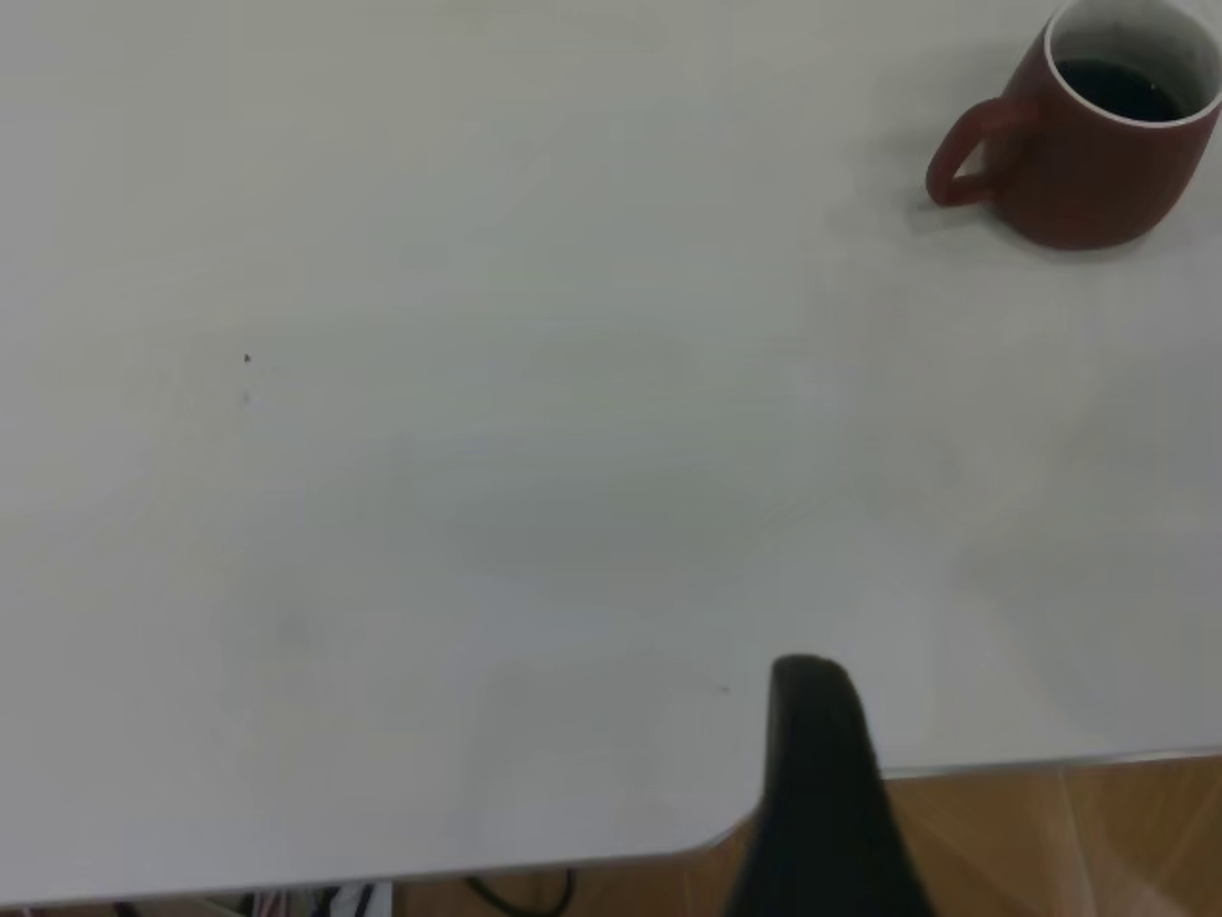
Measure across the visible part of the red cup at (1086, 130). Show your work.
Actual size: about 9.8 cm
Endpoints: (1017, 67), (1171, 208)
Apparent size = sqrt((1171 - 1017)^2 + (208 - 67)^2) = 209 px
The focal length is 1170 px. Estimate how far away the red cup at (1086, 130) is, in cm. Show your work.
Depth = focal length * actual size / apparent size = 1170 * 9.8 / 209 = 54.9 cm
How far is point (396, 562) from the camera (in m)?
0.501
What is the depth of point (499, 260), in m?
0.571
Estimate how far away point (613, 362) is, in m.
0.545
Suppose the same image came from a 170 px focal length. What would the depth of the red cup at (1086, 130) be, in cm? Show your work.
Depth = focal length * actual size / apparent size = 170 * 9.8 / 209 = 8.0 cm
